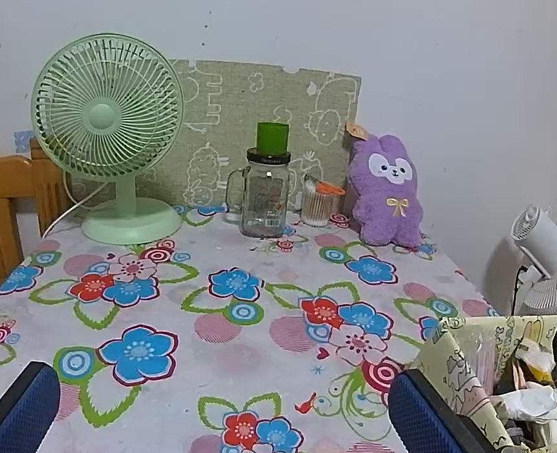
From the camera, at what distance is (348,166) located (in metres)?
0.79

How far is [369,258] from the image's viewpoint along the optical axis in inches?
25.22

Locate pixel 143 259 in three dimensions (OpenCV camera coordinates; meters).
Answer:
(-0.195, 0.047, 0.552)

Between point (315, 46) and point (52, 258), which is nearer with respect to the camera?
point (52, 258)

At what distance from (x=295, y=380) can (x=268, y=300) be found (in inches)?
5.59

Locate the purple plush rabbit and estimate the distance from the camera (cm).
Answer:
(386,192), 68.6 cm

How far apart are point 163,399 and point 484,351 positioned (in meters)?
0.30

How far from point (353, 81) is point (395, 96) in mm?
94

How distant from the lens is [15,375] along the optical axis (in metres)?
0.31

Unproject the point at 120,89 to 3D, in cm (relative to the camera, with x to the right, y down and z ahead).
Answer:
(-19.9, -18.1, 46.3)

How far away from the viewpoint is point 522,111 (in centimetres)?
79.1

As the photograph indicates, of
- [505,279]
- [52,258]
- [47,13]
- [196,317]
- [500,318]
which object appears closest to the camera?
[500,318]

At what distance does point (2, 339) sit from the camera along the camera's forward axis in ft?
1.13

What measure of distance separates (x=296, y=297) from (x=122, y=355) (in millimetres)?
232

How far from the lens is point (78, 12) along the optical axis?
0.59m

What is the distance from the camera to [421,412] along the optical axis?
0.09 meters

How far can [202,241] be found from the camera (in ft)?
2.06

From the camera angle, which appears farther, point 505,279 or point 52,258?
point 505,279
